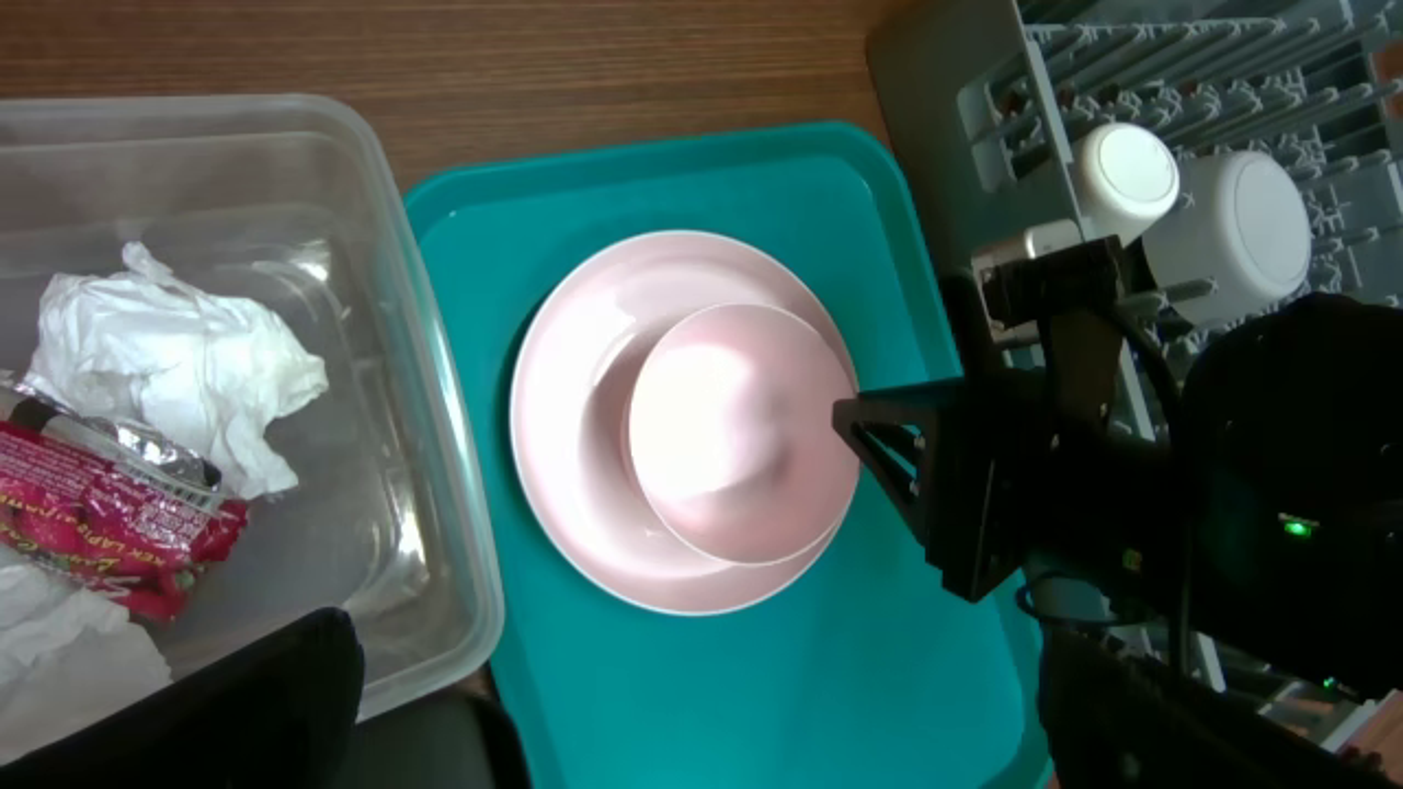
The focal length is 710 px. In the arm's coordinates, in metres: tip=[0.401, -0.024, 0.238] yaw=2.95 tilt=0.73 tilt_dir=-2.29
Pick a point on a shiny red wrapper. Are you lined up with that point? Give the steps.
Shiny red wrapper: pixel (99, 516)
Spot straight below the gripper: (512, 568)
Offset right in the picture ≈ -0.122 m
Offset up in the picture ≈ 0.015 m
Picture right, in the arm's axes = (cos(yaw), sin(yaw)) = (cos(2.95), sin(2.95)) = (-0.982, 0.190)
Picture up, in the arm's axes = (-sin(yaw), cos(yaw)) = (-0.190, -0.982)
Move = offset right * picture right + offset up * picture up = -0.122 * (-0.982, 0.190) + 0.015 * (-0.190, -0.982) = (0.117, -0.038) m
Goal = tip + move = (0.401, -0.024) + (0.117, -0.038) = (0.518, -0.062) m
Length of the move = sqrt(0.117^2 + (-0.038)^2) = 0.123 m
Lined up (within 0.02 m)? 0.123 >= 0.02, so no
